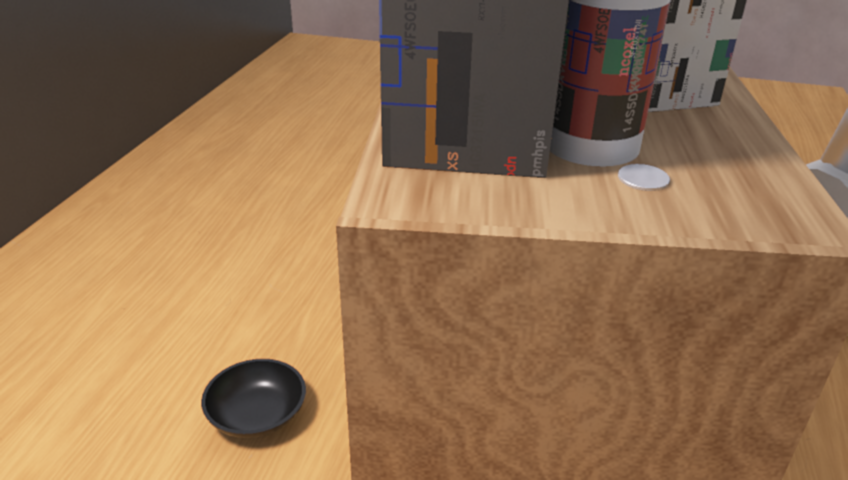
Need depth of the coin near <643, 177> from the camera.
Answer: 0.369 meters.
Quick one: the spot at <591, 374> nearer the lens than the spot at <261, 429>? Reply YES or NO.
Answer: YES.
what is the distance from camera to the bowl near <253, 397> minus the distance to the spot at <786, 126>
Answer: -0.472 meters.
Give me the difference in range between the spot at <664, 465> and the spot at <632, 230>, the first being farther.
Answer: 0.067 meters.
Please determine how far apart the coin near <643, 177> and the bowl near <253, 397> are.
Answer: 0.365 meters.
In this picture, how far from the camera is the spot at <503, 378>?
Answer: 0.372 meters.
